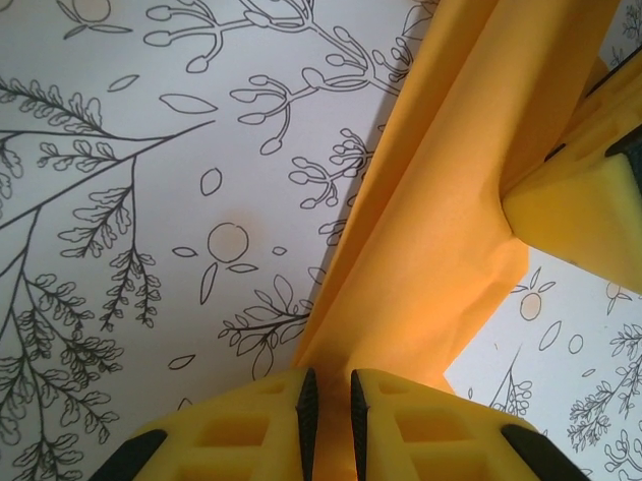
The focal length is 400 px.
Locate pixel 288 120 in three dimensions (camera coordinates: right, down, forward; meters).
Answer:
(-0.008, -0.028, 0.093)

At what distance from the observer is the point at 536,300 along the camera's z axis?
0.117m

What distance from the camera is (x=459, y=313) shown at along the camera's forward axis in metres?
0.106

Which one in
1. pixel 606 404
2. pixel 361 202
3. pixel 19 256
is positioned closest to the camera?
pixel 19 256

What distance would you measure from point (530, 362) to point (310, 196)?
0.274ft

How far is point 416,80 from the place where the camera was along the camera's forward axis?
0.330 ft

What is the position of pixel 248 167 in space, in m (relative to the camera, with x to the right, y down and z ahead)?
(-0.016, -0.017, 0.090)

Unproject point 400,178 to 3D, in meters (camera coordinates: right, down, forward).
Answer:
(0.020, -0.016, 0.100)

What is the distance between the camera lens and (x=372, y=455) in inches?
2.38

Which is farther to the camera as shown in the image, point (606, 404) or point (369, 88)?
point (606, 404)

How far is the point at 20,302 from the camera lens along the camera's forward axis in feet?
0.253

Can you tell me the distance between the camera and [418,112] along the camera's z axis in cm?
10.1

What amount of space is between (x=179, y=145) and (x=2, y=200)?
0.035 m

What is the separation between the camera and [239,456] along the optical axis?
0.056 m

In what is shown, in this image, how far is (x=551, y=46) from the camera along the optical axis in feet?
0.344

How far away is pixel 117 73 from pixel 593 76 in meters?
0.130

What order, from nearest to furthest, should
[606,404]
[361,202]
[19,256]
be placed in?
[19,256], [361,202], [606,404]

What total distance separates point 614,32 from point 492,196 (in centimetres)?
7.7

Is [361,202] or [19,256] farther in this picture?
[361,202]

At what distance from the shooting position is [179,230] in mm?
86

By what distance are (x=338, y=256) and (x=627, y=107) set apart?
71mm

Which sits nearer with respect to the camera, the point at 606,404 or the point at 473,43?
the point at 473,43

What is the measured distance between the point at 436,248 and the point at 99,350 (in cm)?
7.9
